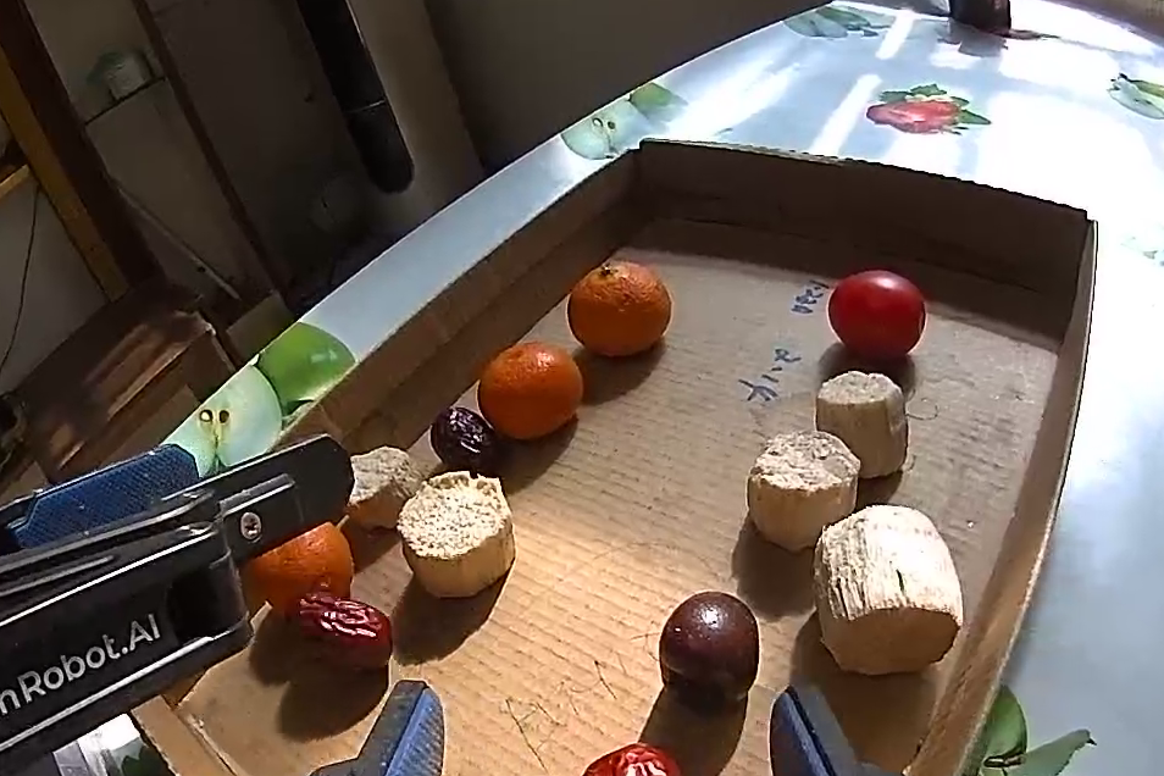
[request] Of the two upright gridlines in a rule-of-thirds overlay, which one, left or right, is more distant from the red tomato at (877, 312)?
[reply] left
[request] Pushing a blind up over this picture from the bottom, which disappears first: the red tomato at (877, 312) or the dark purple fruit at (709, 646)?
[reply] the dark purple fruit
